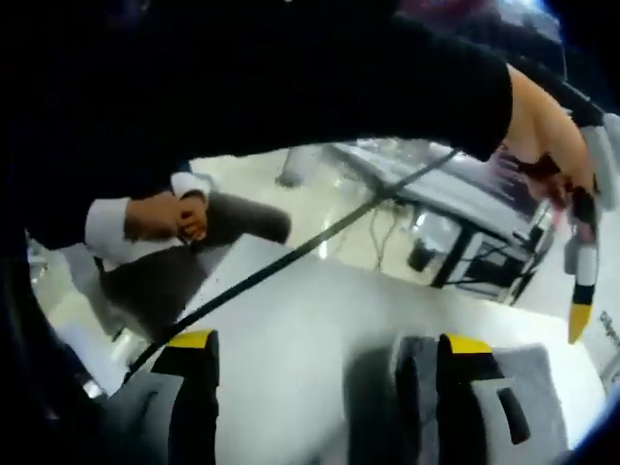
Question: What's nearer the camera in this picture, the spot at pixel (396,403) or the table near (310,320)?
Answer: spot at pixel (396,403)

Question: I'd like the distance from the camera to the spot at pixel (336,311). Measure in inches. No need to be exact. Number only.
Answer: 7

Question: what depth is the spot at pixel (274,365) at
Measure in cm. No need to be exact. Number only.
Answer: 12

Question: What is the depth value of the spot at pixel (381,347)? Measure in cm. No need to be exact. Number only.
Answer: 15

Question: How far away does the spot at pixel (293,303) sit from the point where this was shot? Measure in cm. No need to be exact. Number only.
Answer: 18

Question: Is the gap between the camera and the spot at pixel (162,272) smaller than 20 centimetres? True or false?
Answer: false

